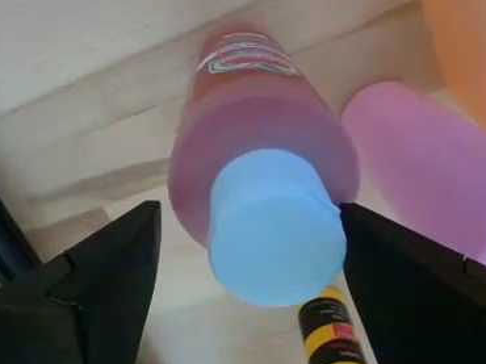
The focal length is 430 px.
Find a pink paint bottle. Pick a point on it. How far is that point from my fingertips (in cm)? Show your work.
Where the fingertips would meet: at (248, 220), depth ≈ 11.0 cm
Pink paint bottle: at (264, 174), depth ≈ 10.1 cm
Ahead = object depth - fingertip depth = 10.1 - 11.0 = -0.9 cm
Right of the fingertips ≈ 0.3 cm
Down from the fingertips ≈ -1.2 cm
Straight-line distance = sqrt(ahead^2 + right^2 + down^2) = sqrt((-0.9)^2 + 0.3^2 + (-1.2)^2) = 1.5 cm
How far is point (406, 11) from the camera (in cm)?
22.0
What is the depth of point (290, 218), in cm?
9.0
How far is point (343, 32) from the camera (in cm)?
22.5
